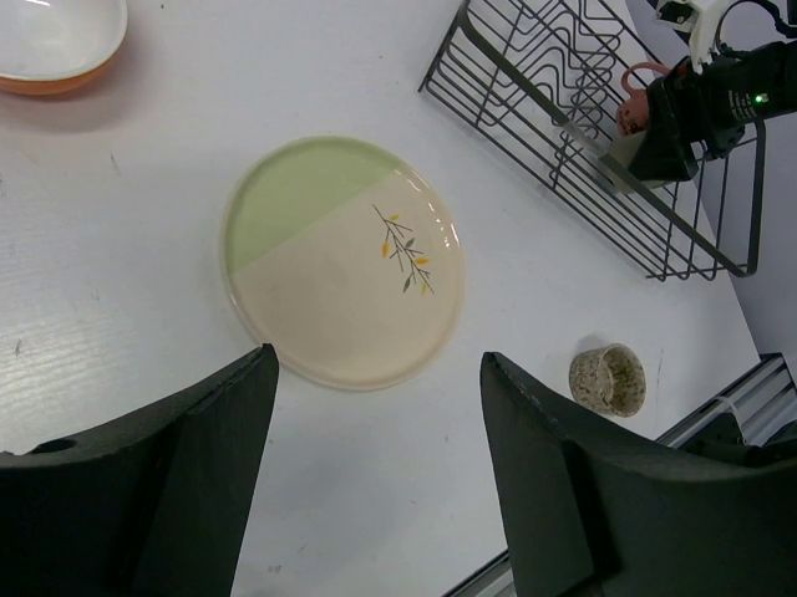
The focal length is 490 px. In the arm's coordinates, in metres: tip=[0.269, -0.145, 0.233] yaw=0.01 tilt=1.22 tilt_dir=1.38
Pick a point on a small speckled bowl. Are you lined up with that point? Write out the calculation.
Small speckled bowl: at (607, 376)
Where the gripper would land if lowered vertically: (233, 404)
Gap right in the image ~ 0.380 m
Gap up in the image ~ 0.050 m
Image right, in the arm's axes = (cos(yaw), sin(yaw)) = (cos(0.01), sin(0.01)) = (1.000, 0.010)
Image up, in the arm's axes = (-sin(yaw), cos(yaw)) = (-0.010, 1.000)
Move = gap right * image right + gap up * image up = 0.380 * (1.000, 0.010) + 0.050 * (-0.010, 1.000) = (0.380, 0.054) m
Goal = tip + move = (0.269, -0.145) + (0.380, 0.054) = (0.649, -0.091) m
Distance to move = sqrt(0.380**2 + 0.054**2) = 0.384 m
Lined up (within 0.02 m)? 0.384 >= 0.02, so no
